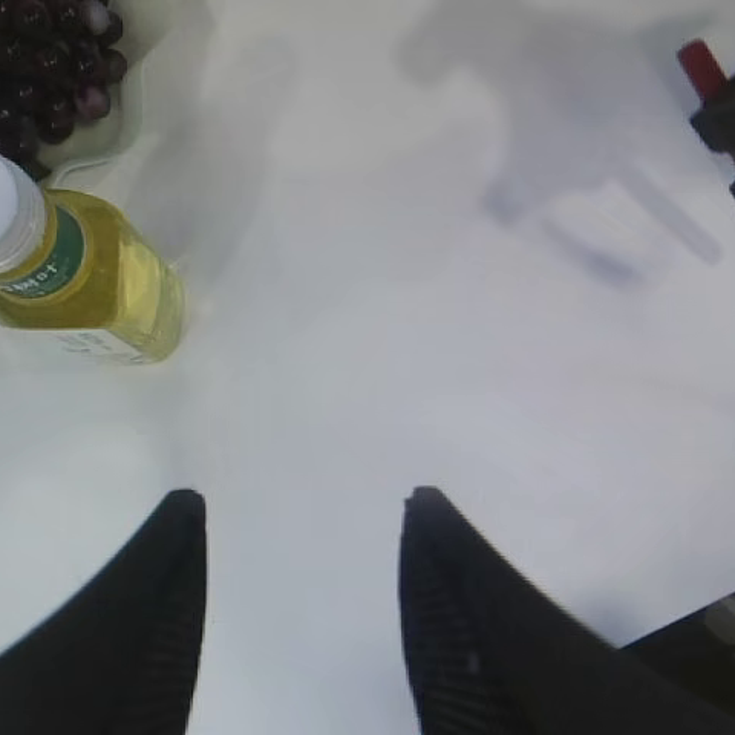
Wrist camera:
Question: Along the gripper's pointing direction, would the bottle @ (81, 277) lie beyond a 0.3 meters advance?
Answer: no

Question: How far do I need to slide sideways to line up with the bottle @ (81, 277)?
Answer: 8.8 centimeters to the left

